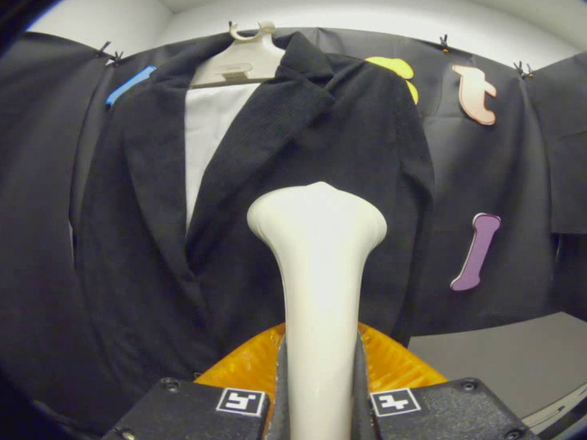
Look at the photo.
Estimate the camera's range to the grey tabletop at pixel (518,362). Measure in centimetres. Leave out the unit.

25.0

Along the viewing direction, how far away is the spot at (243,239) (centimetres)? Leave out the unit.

22.2

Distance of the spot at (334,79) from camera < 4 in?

no

